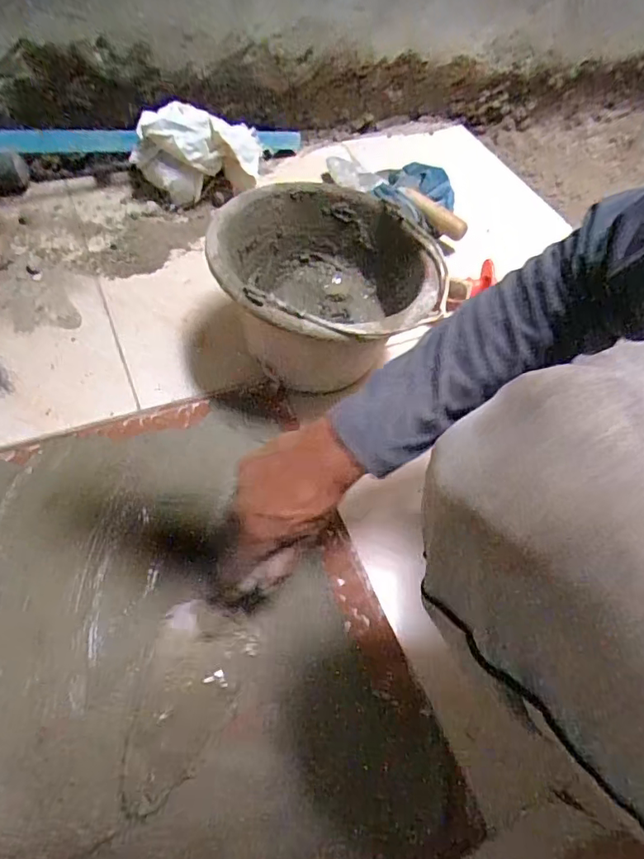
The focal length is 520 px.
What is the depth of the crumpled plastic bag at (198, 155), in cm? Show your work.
Opposite edges: (130, 154), (261, 154)
True span ≈ 20.0 cm
Span in the image = 261 − 130 = 131 px
Depth = focal length × true span ÷ span in the image = 520 × 20.0 ÷ 131 = 79.4 cm
